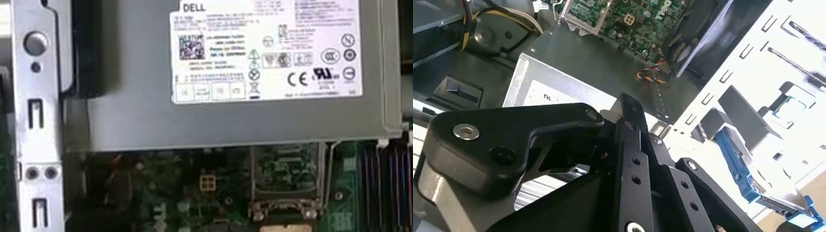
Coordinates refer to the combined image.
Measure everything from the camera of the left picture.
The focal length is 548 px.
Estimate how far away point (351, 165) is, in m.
0.37
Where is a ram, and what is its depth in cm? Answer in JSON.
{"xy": [387, 213], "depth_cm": 36.5}
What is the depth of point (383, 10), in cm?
22.4
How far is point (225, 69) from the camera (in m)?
0.22
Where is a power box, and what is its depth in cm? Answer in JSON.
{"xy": [239, 54], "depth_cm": 22.3}
